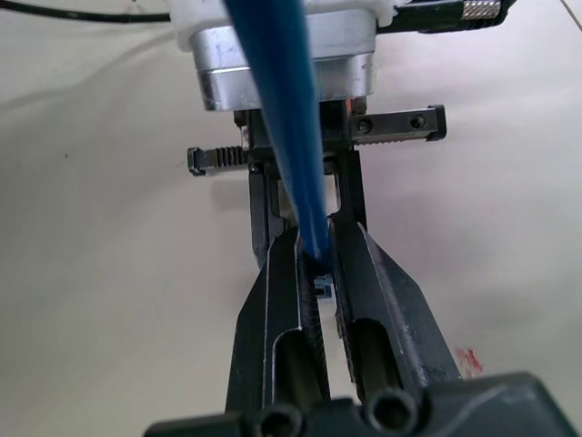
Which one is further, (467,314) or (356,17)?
(467,314)

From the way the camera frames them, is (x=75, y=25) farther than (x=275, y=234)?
Yes

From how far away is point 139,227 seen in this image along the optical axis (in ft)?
0.610

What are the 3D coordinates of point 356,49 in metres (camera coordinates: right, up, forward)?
(0.019, 0.044, 0.094)

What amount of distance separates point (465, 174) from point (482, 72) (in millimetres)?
67

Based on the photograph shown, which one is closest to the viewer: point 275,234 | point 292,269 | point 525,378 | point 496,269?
point 525,378

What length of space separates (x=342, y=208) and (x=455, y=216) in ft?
0.250

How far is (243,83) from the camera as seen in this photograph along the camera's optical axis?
0.093m

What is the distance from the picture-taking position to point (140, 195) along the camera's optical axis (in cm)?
19.1

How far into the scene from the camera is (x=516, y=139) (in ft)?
0.644

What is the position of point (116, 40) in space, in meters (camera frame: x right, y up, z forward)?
(-0.104, 0.110, 0.219)

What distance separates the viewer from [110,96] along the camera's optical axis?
208 millimetres

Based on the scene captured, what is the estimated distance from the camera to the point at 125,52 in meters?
0.217

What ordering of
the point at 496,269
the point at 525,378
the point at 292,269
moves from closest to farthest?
1. the point at 525,378
2. the point at 292,269
3. the point at 496,269

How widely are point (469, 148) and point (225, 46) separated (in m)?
0.155

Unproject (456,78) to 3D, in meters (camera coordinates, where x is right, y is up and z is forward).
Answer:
(0.097, 0.080, 0.204)

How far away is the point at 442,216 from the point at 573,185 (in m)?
0.076

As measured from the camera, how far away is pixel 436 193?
0.604 feet

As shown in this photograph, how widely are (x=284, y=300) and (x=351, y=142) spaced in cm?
8.4

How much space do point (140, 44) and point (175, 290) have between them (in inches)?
6.03

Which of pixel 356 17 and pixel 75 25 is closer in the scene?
pixel 356 17

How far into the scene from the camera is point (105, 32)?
0.220 meters

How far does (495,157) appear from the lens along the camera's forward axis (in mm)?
193
